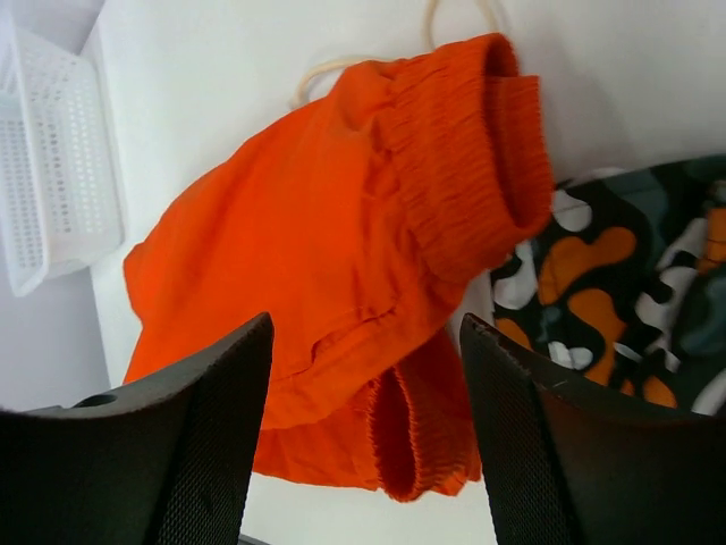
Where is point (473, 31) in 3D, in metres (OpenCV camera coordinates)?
(0.059, -0.136, 0.253)

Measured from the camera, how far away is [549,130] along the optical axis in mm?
231

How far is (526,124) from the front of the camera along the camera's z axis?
7.13 inches

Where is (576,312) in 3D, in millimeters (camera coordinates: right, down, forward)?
(102, 23, 216)

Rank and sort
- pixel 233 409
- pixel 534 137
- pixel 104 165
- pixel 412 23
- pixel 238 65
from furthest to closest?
pixel 104 165
pixel 238 65
pixel 412 23
pixel 534 137
pixel 233 409

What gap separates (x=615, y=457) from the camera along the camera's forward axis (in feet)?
0.199

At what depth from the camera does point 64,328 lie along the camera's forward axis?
73.2cm

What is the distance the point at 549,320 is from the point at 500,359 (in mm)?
132

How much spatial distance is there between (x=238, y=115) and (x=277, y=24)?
0.295ft

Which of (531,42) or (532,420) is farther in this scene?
(531,42)

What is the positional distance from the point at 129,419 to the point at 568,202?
0.685 feet

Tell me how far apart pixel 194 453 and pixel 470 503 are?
0.281 metres

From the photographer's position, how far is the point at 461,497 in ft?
1.022

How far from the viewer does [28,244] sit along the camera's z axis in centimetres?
71.7

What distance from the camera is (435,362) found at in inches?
9.78

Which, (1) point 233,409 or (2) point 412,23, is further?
(2) point 412,23

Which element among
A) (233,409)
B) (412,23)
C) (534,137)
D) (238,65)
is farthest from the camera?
(238,65)

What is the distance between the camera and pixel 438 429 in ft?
0.741

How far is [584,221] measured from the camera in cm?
21.1

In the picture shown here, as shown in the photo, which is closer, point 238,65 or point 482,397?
point 482,397

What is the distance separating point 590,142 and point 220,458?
0.712 feet

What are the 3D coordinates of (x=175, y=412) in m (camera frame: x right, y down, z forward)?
(-0.034, 0.026, 0.075)
